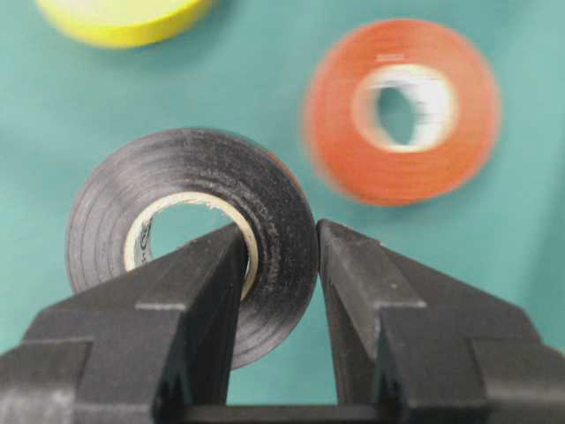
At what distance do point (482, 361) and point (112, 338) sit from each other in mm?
51

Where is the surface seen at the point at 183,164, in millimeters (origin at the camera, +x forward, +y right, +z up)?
(143, -24, 14)

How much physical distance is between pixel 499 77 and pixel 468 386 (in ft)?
0.690

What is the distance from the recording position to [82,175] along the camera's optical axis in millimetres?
226

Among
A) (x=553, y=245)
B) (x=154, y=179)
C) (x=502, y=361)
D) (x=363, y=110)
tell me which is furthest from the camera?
(x=553, y=245)

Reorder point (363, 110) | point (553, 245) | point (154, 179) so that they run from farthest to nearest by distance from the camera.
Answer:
1. point (553, 245)
2. point (363, 110)
3. point (154, 179)

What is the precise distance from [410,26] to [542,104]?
74mm

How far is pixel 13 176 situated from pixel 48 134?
0.069 feet

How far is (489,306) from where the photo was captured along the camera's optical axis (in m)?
0.089

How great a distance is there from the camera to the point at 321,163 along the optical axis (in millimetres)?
226

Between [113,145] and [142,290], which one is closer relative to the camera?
[142,290]

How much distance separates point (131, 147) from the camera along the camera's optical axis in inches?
5.64

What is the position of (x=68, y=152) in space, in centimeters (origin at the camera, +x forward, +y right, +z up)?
(22.7, -8.3, 2.7)

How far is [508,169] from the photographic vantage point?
25.0 centimetres

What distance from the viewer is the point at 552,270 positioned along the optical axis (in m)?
0.246

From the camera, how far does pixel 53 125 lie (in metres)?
0.227

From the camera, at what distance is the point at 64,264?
220mm

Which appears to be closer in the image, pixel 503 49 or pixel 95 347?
pixel 95 347

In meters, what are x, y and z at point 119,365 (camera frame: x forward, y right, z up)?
(0.078, -0.022, -0.020)

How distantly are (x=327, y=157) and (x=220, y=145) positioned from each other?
0.283ft

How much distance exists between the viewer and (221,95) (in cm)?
23.8

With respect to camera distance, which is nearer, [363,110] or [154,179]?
[154,179]
